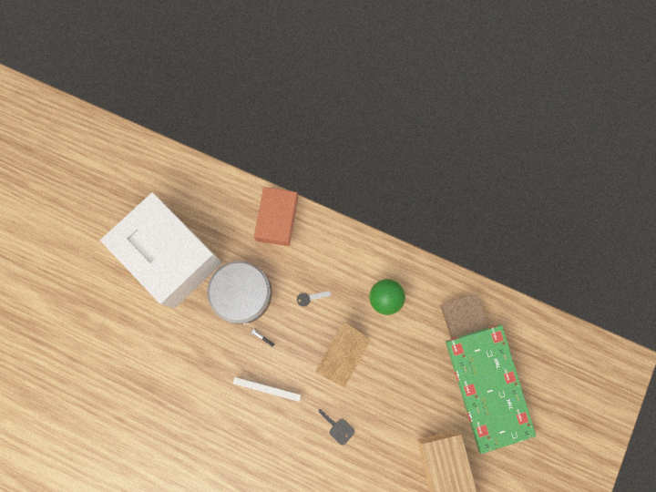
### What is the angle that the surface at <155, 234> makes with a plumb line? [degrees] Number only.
90

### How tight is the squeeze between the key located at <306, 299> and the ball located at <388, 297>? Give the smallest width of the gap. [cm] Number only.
5.5

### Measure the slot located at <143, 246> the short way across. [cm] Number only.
1.8

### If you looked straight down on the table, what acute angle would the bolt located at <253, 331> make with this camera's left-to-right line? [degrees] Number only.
34

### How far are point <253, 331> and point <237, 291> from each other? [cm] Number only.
6.2

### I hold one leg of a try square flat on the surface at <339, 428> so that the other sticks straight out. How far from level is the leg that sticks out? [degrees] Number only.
90

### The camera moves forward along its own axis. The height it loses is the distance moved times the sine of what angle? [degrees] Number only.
79

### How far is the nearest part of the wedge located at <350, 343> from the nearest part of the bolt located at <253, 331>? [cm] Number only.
6.6

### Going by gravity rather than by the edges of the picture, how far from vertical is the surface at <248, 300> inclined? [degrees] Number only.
90

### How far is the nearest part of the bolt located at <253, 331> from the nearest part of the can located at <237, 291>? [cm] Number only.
0.9

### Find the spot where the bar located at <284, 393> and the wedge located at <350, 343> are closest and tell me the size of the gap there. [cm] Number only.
3.6

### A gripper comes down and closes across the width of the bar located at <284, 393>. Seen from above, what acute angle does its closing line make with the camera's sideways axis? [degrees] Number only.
75

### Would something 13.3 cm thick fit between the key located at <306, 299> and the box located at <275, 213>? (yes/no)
no

